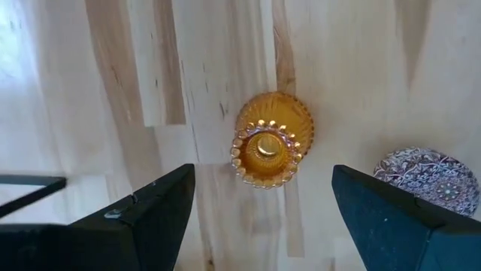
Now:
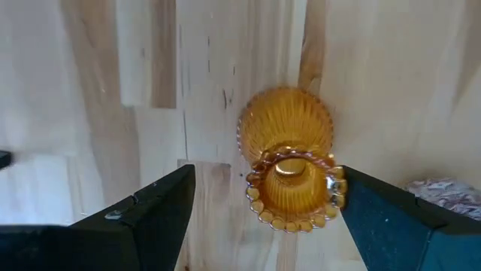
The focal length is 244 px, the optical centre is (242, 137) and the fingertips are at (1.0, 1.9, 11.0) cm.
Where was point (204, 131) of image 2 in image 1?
[209, 138]
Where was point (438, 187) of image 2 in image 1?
[404, 154]
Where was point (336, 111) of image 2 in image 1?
[312, 105]
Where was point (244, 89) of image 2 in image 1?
[236, 100]
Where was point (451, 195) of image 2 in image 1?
[412, 157]
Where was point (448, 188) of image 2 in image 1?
[412, 153]
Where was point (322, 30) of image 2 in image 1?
[289, 45]
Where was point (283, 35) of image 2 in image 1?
[259, 53]
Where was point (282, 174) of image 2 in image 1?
[264, 154]
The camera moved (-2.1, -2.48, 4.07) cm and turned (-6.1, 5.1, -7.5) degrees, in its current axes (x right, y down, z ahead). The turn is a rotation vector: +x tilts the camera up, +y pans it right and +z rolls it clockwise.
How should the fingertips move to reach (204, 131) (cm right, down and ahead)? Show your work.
Match in image 1: (209, 138)
Lens distortion: small
Corrected for the turn = (209, 138) rotated by (6.1, -5.1, 7.5) degrees = (188, 106)
Shift in y = 106 − 131 = -25 px
Pixels from centre = 106 − 137 = -31 px
Depth = (focal length × move down − pixels from centre × move ahead) / shift = (244 × (-2.48) − (-31) × 4.07) / (-25) = (-605.12 − (-126.17)) / (-25) = -478.95 / (-25) = 19.2 cm
Right of the camera = (x − centre x) × depth / focal length = (204 − 242) × 19.2 / 244 = -3.0 cm
Down from the camera = (y − centre y) × depth / focal length = (131 − 137) × 19.2 / 244 = -0.5 cm
Offset = (right, down, depth) − fingertips = (-3.0, -0.5, 19.2) − (1.0, 1.9, 11.0) = (-4.0, -2.4, 8.2) cm
Between the fingers? no
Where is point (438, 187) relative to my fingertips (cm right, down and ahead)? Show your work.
Match in image 1: (404, 154)
Lens distortion: small
Corrected for the turn = (404, 154) rotated by (6.1, -5.1, 7.5) degrees = (372, 146)
Shift in x = 372 − 438 = -66 px
Pixels from centre = 372 − 242 = 130 px
Depth = (focal length × move right − pixels from centre × move ahead) / shift = (244 × (-2.1) − 130 × 4.07) / (-66) = (-512.4 − 529.1) / (-66) = -1041.5 / (-66) = 15.8 cm
Right of the camera ≈ 12.9 cm
Down from the camera ≈ 3.3 cm
Offset = (right, down, depth) − fingertips = (12.9, 3.3, 15.8) − (1.0, 1.9, 11.0) = (11.9, 1.4, 4.8) cm
Between the fingers? no
